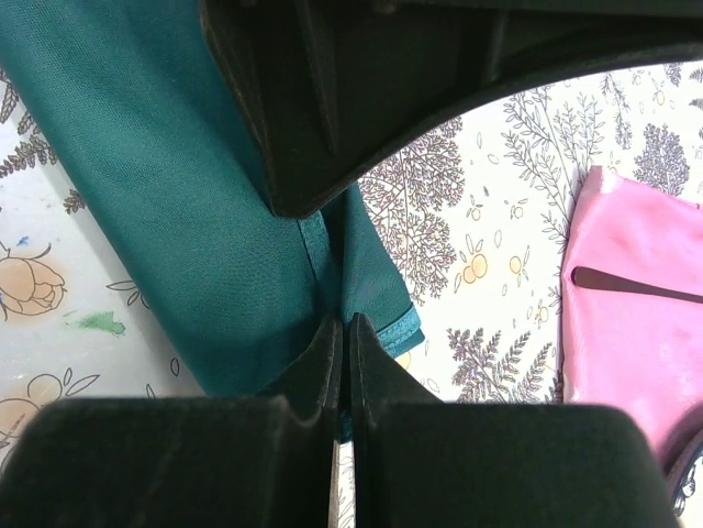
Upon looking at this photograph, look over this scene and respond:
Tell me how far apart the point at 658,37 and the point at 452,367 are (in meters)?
0.152

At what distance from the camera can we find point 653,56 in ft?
0.251

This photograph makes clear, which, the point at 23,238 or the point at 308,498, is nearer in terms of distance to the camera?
the point at 308,498

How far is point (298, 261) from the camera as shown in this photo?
155 mm

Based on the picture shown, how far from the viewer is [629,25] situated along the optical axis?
7.9cm

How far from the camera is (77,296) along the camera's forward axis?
133mm

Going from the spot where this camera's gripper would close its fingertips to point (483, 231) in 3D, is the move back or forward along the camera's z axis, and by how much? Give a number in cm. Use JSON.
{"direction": "forward", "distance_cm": 5.8}

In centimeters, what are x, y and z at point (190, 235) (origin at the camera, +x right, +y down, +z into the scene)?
(-5.2, -1.1, 13.9)

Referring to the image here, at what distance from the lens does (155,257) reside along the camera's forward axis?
0.135 m

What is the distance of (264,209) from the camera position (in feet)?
0.489

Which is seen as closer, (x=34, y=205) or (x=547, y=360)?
(x=34, y=205)

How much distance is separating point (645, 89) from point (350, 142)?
247 millimetres

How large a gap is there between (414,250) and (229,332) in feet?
0.285

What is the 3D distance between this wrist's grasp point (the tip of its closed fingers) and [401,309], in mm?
28

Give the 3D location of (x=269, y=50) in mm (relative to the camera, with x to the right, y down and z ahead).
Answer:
(-20, -54, 106)

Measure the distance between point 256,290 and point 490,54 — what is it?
0.328 ft

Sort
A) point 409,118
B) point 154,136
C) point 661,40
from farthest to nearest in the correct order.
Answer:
point 154,136 → point 409,118 → point 661,40

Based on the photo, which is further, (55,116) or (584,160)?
(584,160)

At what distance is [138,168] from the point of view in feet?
0.432

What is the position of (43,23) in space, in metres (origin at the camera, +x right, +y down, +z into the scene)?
(-0.085, -0.068, 0.118)

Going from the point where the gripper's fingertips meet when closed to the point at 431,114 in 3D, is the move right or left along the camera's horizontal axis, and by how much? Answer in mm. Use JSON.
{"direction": "right", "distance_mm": 21}

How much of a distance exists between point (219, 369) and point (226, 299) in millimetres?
24

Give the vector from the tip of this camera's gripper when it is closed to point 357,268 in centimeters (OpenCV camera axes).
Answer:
(0.3, -1.9, 0.8)

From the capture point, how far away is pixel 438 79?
0.101 m

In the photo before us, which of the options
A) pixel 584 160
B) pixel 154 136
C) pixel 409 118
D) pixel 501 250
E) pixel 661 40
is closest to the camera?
pixel 661 40

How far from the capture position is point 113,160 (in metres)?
0.128

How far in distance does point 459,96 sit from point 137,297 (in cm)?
11.5
